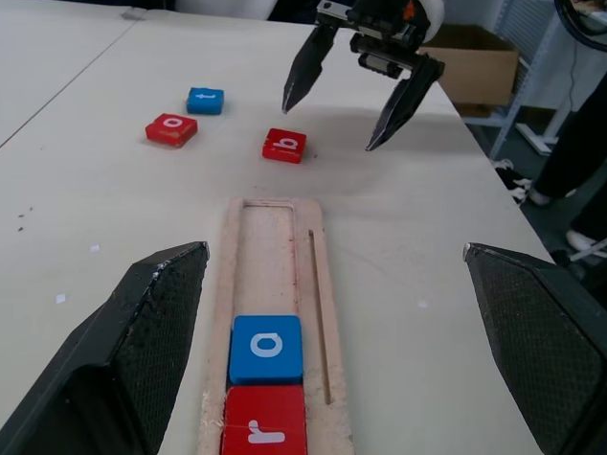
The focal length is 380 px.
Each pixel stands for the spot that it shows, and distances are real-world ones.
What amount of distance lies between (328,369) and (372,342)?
2.9cm

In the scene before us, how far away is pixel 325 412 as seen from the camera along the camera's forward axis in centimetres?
15.4

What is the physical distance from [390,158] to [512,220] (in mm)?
103

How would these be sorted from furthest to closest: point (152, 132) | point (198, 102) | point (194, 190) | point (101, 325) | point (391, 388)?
point (198, 102)
point (152, 132)
point (194, 190)
point (391, 388)
point (101, 325)

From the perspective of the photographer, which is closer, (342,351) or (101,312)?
(101,312)

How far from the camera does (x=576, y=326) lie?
0.063 m

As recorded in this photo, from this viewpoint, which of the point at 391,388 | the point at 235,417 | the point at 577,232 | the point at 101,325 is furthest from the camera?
the point at 577,232

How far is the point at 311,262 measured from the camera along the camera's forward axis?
8.37 inches

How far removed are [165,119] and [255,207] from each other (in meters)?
0.123

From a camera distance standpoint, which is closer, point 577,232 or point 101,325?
point 101,325

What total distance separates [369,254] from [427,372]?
0.250 ft

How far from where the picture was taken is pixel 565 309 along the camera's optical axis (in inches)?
2.59

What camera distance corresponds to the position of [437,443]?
152mm

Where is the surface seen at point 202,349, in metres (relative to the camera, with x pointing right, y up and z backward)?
(-0.045, -0.055, -0.169)

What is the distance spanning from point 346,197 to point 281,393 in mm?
150

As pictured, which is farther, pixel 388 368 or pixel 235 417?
pixel 388 368

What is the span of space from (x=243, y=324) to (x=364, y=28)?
8.42 inches

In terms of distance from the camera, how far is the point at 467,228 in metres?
0.258

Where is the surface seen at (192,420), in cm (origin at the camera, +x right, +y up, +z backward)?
(-4.3, -7.6, -14.6)

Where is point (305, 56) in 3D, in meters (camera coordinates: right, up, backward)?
(0.002, 0.130, -0.287)

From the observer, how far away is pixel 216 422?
14.6 cm

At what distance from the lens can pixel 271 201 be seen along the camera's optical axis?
0.812 feet

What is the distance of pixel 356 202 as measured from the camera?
264mm
